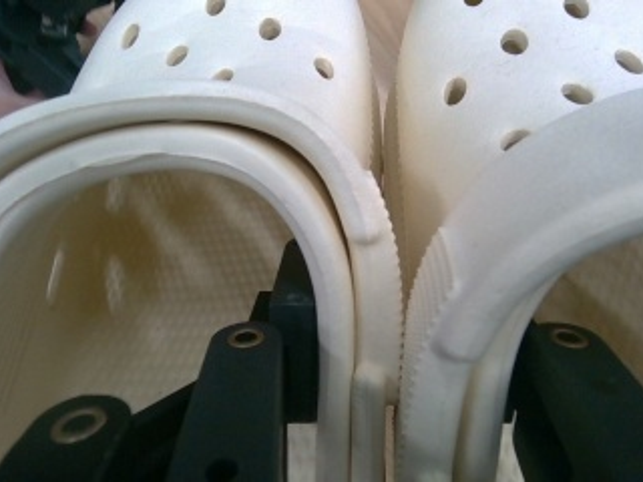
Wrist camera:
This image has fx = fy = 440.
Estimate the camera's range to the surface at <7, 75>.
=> I'd say 30.6 cm.
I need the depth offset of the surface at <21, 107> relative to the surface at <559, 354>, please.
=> Around 25.0 cm deeper.
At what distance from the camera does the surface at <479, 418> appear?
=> Around 6.9 cm.
